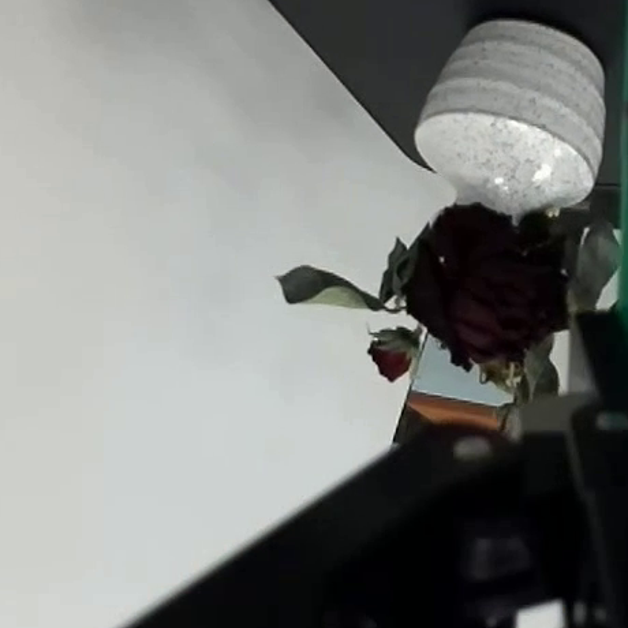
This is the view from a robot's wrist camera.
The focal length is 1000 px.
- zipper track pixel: zipper track not found
